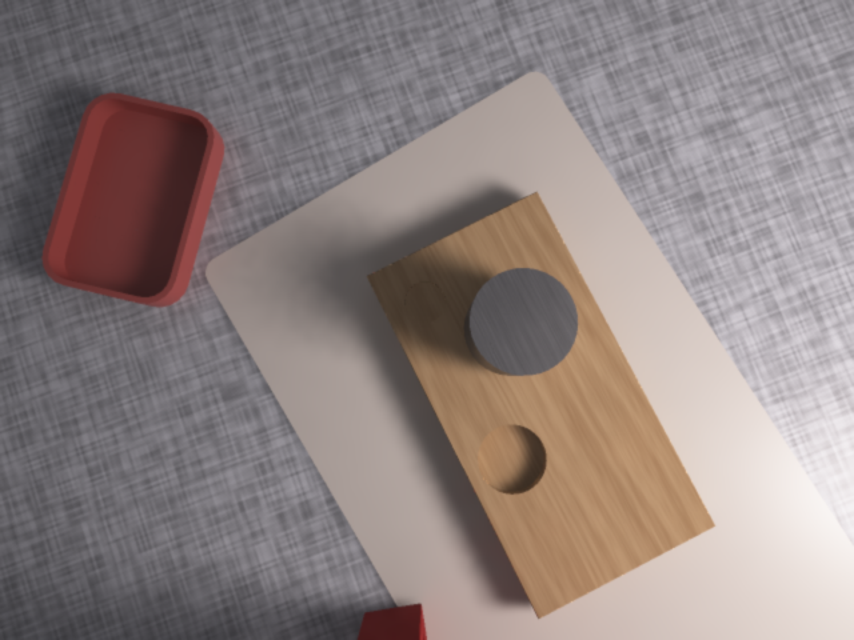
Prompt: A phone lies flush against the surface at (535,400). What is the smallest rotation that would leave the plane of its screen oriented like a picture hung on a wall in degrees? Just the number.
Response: 90

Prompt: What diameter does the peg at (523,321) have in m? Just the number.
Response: 0.055

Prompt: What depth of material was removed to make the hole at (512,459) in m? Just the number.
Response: 0.009

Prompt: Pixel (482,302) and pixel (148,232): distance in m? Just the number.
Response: 0.221

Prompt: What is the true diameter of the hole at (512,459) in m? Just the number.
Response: 0.040

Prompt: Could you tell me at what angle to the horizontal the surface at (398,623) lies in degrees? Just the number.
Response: 90

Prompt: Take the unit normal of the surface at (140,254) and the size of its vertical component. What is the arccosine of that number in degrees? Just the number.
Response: 0

